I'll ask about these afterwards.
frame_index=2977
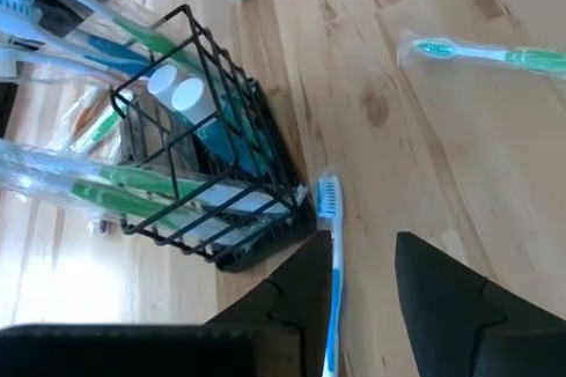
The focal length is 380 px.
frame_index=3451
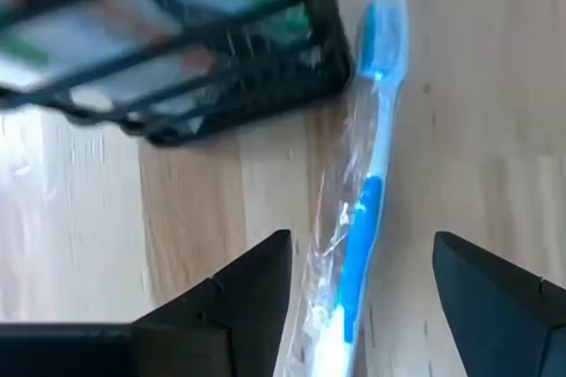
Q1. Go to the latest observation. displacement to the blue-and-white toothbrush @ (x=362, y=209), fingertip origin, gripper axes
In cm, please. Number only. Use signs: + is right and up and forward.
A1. [0.2, 0.2, 2.9]

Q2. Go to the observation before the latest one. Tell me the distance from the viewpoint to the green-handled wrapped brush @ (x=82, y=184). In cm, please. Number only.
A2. 18.4

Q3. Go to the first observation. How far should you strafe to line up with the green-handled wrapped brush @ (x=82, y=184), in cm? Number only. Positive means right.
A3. -13.2

